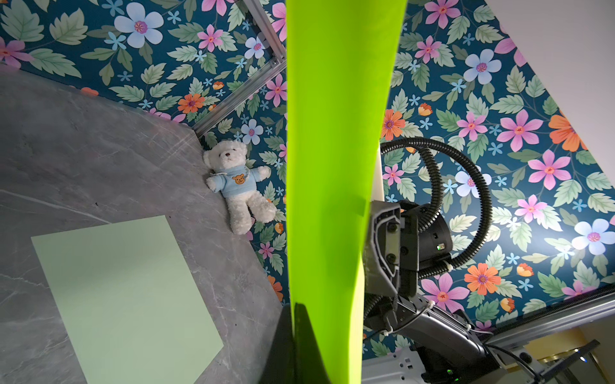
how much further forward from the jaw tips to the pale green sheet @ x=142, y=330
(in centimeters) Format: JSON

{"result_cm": 15.7}

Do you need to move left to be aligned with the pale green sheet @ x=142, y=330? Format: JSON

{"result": true}

